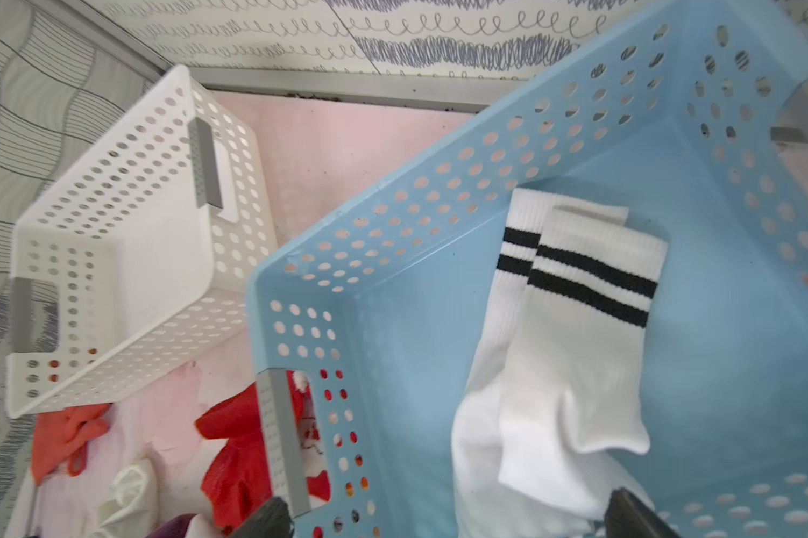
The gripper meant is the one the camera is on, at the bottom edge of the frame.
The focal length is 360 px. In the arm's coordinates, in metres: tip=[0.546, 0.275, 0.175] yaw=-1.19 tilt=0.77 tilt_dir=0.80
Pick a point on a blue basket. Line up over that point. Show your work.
Blue basket: pixel (798, 470)
Spot straight below the gripper: (507, 468)
Offset right in the picture ≈ 0.124 m
Offset up in the picture ≈ 0.000 m
Picture right, in the arm's axes = (cos(yaw), sin(yaw)) = (cos(-1.19), sin(-1.19)) = (0.372, -0.928)
Picture up, in the arm's axes = (-sin(yaw), cos(yaw)) = (0.928, 0.372)
Move = offset right * picture right + offset up * picture up = 0.124 * (0.372, -0.928) + 0.000 * (0.928, 0.372) = (0.046, -0.115) m
Target = tip + move = (0.546, 0.275) + (0.046, -0.115) = (0.592, 0.160) m
Length of the move = sqrt(0.046^2 + (-0.115)^2) = 0.124 m
Lined up already (within 0.02 m)? 0.124 >= 0.02, so no
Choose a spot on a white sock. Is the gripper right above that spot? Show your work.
White sock: pixel (572, 306)
Spot straight below the gripper: (507, 468)
Offset right in the picture ≈ 0.031 m
Offset up in the picture ≈ 0.079 m
Picture right, in the arm's axes = (cos(yaw), sin(yaw)) = (cos(-1.19), sin(-1.19)) = (0.372, -0.928)
Picture up, in the arm's axes = (-sin(yaw), cos(yaw)) = (0.928, 0.372)
Move = offset right * picture right + offset up * picture up = 0.031 * (0.372, -0.928) + 0.079 * (0.928, 0.372) = (0.085, 0.001) m
Target = tip + move = (0.546, 0.275) + (0.085, 0.001) = (0.631, 0.276) m
Length of the move = sqrt(0.085^2 + 0.001^2) = 0.085 m
Lined up (within 0.02 m)? 0.085 >= 0.02, so no
